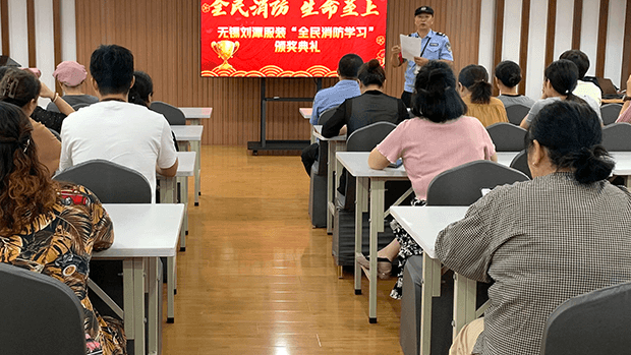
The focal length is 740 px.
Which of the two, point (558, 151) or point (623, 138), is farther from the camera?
point (623, 138)

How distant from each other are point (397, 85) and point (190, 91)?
2575 mm

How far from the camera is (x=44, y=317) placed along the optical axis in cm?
155

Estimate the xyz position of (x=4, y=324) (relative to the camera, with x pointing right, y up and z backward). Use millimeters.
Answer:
(-670, -320, -1555)

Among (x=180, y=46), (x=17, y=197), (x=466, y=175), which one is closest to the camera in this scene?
(x=17, y=197)

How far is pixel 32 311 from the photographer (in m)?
1.54

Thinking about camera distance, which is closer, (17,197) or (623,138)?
(17,197)

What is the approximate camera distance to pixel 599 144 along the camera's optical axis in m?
1.97

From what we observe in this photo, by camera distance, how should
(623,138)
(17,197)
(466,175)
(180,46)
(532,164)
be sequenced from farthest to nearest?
(180,46), (623,138), (466,175), (532,164), (17,197)

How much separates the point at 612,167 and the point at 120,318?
1499mm

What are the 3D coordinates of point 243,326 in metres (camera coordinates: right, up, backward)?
(-0.34, -0.70, -3.51)

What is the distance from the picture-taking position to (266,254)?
4641mm

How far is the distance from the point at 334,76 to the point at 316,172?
3.74 meters

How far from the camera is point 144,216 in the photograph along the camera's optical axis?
98.9 inches

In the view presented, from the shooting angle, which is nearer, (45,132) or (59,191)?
(59,191)

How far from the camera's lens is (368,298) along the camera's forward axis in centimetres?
388

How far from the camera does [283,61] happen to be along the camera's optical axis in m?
8.71

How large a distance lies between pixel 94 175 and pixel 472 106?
254 cm

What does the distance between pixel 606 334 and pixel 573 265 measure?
11.8 inches

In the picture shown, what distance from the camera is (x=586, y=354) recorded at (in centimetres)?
161

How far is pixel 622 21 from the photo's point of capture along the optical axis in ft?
30.6

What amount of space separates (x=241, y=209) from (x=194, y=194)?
0.39 m

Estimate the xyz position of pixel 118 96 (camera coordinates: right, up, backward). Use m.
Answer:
(-0.86, 0.35, -3.15)
